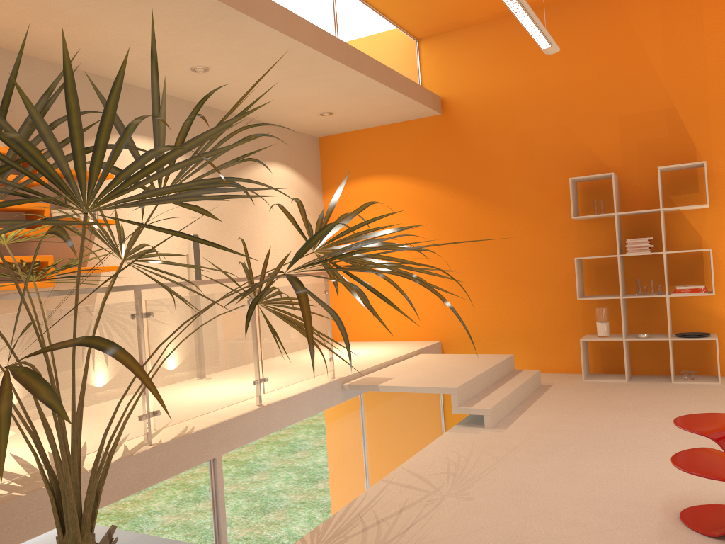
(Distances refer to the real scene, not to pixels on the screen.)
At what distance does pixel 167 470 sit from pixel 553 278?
14.9 feet

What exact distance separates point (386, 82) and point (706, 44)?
3.03 meters

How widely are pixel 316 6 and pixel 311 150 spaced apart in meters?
2.58

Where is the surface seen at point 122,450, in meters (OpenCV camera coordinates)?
(-1.31, 0.98, 3.43)

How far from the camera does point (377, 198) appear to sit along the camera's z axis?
760 centimetres

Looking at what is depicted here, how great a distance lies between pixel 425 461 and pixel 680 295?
3.19 m

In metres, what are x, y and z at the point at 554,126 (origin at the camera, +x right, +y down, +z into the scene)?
(2.02, -1.53, 6.59)

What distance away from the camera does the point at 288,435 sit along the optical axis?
463cm

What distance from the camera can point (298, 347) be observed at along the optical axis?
15.7 ft

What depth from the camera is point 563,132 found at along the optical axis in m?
6.55

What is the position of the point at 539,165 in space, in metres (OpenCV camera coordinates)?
(1.89, -1.13, 6.67)

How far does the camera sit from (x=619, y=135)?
629 centimetres

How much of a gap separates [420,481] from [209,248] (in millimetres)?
3360

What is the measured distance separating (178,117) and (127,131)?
464 cm

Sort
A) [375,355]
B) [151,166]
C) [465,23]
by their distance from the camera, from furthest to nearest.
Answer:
1. [465,23]
2. [375,355]
3. [151,166]

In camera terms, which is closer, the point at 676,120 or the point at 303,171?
the point at 676,120

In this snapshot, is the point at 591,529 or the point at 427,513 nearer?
the point at 591,529

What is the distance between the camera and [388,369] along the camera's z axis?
19.2ft

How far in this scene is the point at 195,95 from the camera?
578 centimetres

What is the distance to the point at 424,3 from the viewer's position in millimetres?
6263

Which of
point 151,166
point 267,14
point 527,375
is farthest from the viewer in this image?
point 527,375

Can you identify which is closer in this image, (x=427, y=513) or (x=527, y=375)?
(x=427, y=513)

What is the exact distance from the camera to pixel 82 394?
232cm
